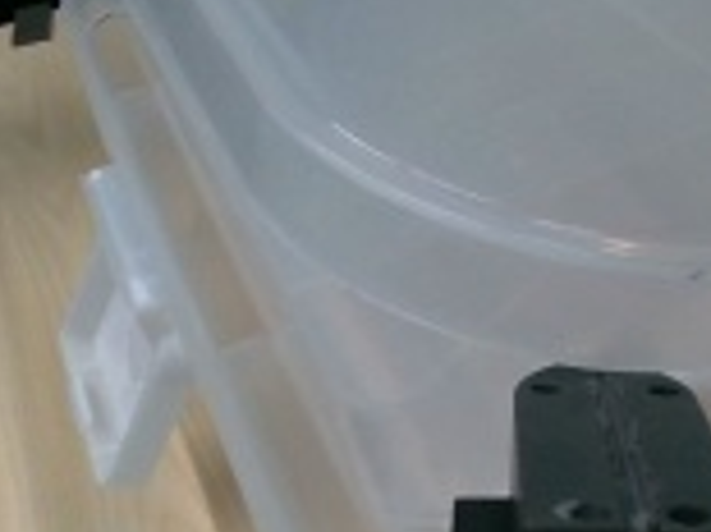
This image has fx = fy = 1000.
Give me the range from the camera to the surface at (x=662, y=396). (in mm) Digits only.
103
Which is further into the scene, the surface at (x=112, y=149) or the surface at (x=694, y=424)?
surface at (x=112, y=149)
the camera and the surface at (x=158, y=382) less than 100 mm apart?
no
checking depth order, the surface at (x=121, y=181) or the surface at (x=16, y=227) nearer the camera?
surface at (x=121, y=181)
